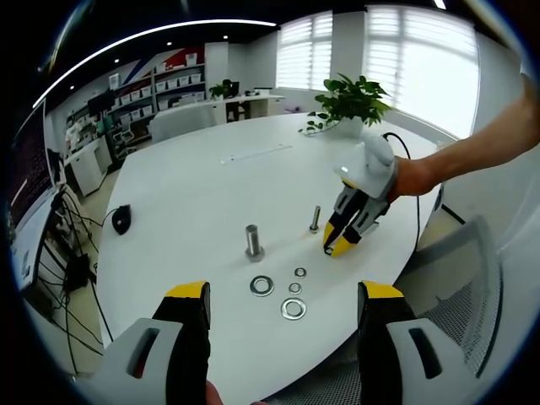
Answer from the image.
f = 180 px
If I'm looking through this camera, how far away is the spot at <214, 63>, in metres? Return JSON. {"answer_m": 3.0}
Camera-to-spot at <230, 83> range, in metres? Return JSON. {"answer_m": 2.7}
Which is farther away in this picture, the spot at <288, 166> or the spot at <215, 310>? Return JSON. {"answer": "spot at <288, 166>"}
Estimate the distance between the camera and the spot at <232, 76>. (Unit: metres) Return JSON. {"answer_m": 3.8}
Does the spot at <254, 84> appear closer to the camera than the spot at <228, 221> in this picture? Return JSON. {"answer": false}
